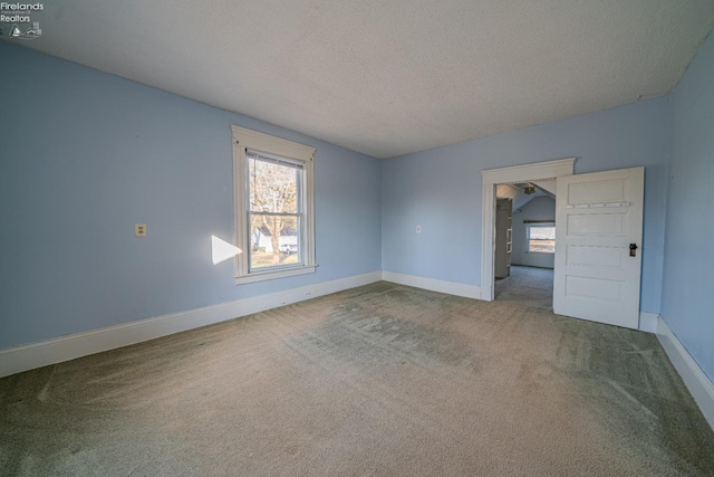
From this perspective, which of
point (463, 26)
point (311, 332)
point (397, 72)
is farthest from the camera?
point (311, 332)

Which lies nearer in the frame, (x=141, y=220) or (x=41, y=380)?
(x=41, y=380)

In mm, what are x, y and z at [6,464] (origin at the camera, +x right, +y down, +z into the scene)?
(-1779, 1143, 1261)

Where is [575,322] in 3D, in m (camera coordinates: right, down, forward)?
(2.74, 1.05, 3.12)

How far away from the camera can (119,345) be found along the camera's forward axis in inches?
97.1

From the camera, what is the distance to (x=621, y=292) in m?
2.95

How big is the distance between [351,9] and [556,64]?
6.17 feet

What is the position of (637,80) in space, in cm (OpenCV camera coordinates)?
(277, -155, 246)

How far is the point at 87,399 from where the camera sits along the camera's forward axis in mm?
1753

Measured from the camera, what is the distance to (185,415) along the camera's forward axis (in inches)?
63.7

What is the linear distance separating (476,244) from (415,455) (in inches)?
135

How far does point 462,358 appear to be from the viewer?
2.31 m

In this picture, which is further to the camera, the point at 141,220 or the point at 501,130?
the point at 501,130

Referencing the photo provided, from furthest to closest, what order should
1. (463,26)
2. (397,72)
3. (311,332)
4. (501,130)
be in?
(501,130) → (311,332) → (397,72) → (463,26)

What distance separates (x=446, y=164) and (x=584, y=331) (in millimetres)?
3043

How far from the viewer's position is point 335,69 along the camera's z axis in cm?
229

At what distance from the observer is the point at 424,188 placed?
477 centimetres

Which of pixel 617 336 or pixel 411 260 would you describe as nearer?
pixel 617 336

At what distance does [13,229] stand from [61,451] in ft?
6.05

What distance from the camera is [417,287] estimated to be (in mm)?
4859

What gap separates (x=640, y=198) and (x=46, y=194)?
19.5 ft

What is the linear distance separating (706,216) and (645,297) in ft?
5.24

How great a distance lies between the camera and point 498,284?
5.34 meters
